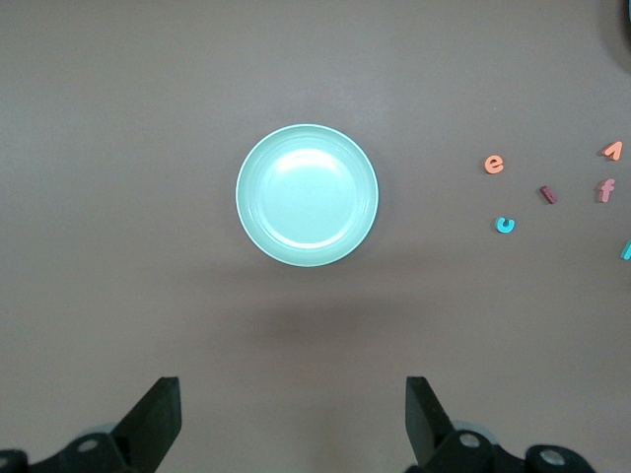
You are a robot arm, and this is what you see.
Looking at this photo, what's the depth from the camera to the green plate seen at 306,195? 54.8 cm
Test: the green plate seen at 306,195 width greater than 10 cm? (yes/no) yes
